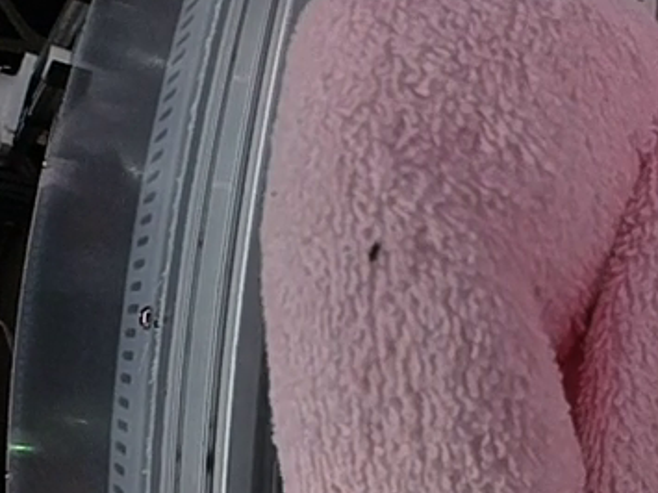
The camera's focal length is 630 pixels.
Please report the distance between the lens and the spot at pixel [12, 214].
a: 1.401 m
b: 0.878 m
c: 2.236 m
b: 0.878 m
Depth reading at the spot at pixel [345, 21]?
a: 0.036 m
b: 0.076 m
b: 0.076 m
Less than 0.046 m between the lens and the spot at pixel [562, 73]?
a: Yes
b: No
b: No
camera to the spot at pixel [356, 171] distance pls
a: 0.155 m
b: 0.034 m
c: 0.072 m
c: 0.072 m
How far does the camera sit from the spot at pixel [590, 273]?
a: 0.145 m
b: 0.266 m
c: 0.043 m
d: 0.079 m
d: 0.079 m
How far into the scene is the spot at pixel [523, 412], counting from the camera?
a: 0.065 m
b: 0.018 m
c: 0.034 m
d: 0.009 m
a: 0.065 m
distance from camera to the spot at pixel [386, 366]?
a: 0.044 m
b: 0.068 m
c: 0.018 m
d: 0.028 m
b: 0.068 m
